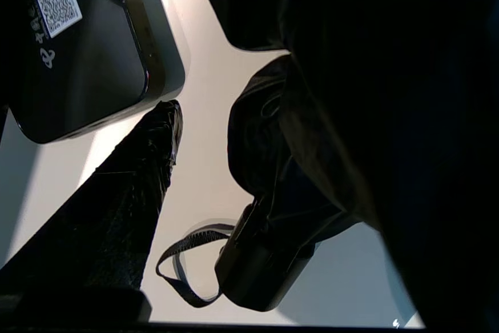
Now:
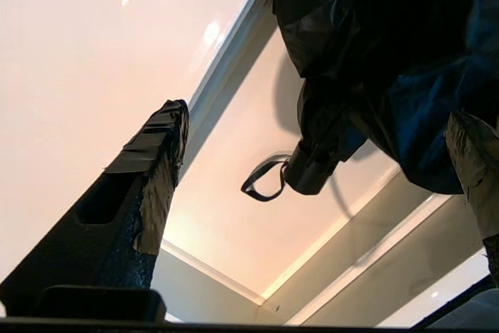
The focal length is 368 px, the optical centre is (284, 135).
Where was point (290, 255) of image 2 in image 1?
out of view
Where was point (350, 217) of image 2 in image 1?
out of view
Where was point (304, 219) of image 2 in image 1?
out of view
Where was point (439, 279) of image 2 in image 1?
out of view
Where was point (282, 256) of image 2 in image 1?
out of view
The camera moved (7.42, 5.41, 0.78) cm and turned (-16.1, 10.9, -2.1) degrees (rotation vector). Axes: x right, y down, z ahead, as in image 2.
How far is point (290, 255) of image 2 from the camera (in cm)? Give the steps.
Same point in image 1: out of view, so can't triangulate
Depth by eye ≈ 41.9 cm
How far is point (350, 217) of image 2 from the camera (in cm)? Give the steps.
Same point in image 1: out of view, so can't triangulate
Depth by eye ≈ 37.9 cm
